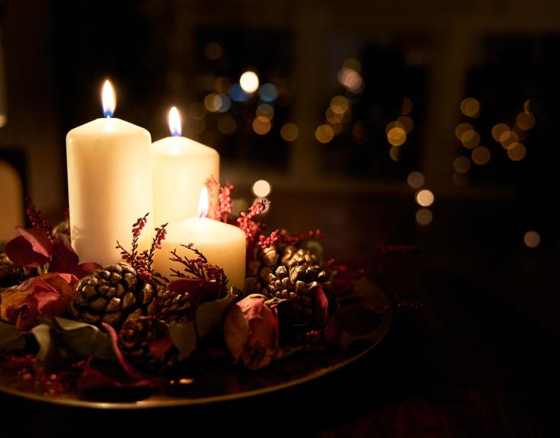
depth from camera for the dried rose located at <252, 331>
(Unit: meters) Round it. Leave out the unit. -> 0.56
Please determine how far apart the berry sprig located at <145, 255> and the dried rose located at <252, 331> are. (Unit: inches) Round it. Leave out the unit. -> 4
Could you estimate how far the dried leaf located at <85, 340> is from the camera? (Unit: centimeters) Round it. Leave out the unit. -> 54
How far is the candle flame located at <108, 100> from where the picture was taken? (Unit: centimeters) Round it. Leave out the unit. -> 68
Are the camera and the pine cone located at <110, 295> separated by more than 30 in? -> no
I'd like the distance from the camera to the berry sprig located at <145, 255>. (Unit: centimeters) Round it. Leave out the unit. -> 60
